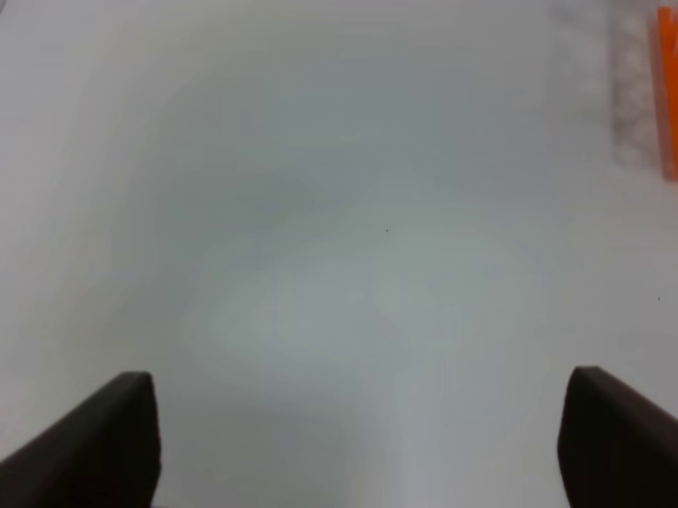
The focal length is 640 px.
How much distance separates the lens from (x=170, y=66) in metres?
0.434

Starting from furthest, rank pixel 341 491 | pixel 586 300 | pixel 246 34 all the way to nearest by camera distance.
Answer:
pixel 246 34 → pixel 586 300 → pixel 341 491

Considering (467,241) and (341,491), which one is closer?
(341,491)

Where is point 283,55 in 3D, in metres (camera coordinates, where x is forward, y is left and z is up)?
(0.453, 0.043, 0.142)

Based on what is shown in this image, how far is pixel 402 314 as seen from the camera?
366 millimetres

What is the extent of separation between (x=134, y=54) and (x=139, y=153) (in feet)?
0.271

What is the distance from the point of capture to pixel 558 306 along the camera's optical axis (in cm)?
38.0

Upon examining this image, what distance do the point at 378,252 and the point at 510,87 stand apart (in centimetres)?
17.4

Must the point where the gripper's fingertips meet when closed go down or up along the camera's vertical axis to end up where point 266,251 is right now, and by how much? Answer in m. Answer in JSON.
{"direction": "up", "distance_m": 0.034}

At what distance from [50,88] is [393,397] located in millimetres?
290

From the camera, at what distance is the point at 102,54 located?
0.432m

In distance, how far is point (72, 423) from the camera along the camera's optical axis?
0.099m

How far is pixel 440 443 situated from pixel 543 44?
1.038 feet

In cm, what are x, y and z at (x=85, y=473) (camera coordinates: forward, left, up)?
(9.3, 3.7, -3.1)

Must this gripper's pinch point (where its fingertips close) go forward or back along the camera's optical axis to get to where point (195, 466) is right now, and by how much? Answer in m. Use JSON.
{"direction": "forward", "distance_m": 0.194}

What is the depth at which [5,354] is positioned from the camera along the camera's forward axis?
33.1 cm

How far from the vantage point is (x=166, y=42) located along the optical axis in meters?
0.444

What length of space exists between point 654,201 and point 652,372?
0.121 m

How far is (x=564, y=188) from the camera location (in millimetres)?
424

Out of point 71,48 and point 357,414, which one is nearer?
point 357,414

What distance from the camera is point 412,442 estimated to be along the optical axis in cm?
33.3

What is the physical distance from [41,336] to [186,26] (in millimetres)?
238

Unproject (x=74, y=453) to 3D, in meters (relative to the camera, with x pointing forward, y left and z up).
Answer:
(0.091, 0.038, -0.027)

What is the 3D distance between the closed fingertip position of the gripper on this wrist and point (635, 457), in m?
0.048

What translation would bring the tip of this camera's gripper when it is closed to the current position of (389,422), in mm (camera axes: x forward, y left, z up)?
(212, -20, -56)

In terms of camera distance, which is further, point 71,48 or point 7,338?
point 71,48

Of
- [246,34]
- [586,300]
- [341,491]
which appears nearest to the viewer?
[341,491]
